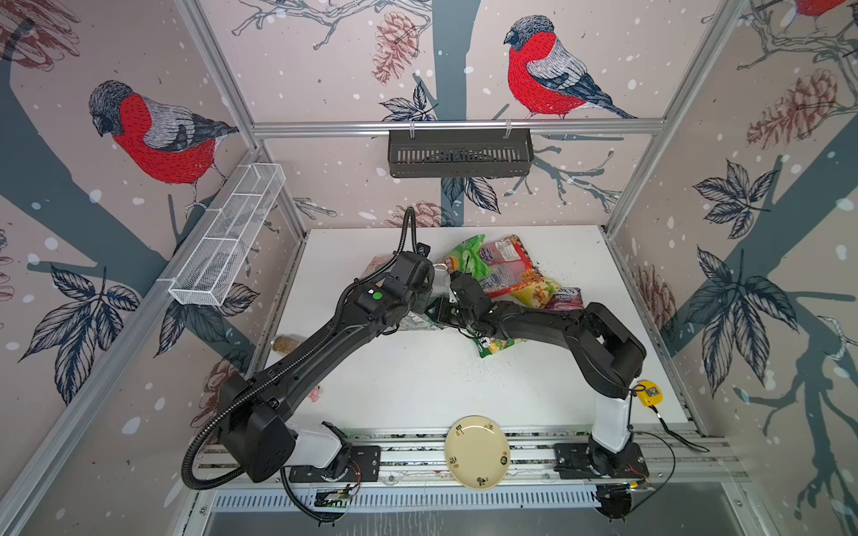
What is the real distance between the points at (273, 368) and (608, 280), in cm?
102.2
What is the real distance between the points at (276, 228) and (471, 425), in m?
0.89
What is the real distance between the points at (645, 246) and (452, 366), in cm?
76.5
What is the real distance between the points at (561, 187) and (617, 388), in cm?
81.1
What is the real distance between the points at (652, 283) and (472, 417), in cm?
70.9
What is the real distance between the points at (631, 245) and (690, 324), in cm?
35.0
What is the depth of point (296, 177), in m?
1.08
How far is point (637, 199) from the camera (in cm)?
112.4
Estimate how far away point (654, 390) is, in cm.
83.3
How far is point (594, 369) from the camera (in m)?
0.50
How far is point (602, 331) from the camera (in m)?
0.56
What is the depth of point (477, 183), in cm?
113.5
